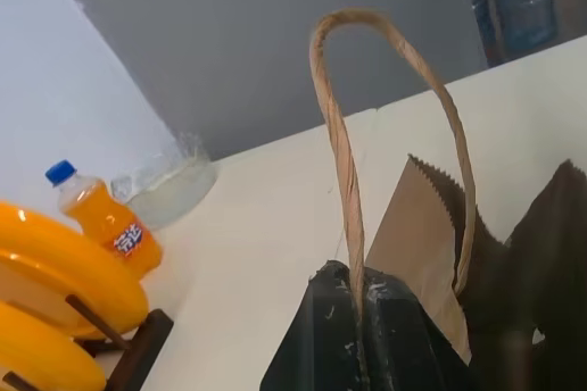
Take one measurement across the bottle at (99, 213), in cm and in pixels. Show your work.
Real span: about 15.2 cm
Edges: (51, 167), (156, 267)
Span in the image = sqrt((156 - 51)^2 + (267 - 167)^2) = 145 px
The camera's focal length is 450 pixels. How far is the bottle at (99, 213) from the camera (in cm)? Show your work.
Depth = focal length * real span / span in the image = 450 * 15.2 / 145 = 47.2 cm
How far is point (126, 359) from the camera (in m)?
0.386
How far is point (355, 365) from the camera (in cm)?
6.3
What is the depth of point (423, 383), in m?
0.061
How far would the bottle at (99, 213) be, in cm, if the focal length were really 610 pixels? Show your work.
Depth = focal length * real span / span in the image = 610 * 15.2 / 145 = 63.9 cm
